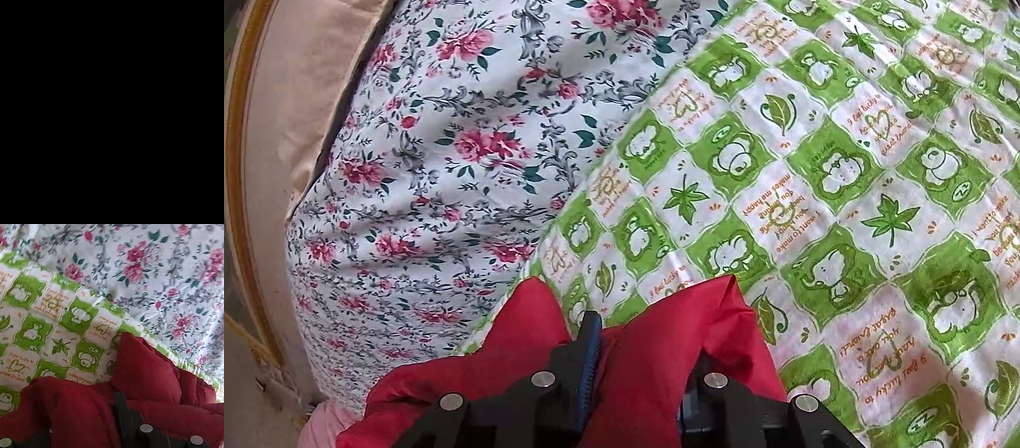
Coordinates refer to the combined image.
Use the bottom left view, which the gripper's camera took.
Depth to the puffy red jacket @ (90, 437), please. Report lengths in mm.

72

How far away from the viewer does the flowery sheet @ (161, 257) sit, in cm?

20.2

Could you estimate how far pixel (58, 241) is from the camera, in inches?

7.4

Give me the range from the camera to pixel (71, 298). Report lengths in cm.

21.7

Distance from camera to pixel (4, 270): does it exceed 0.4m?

nope

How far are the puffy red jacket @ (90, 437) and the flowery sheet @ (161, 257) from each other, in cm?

21.7

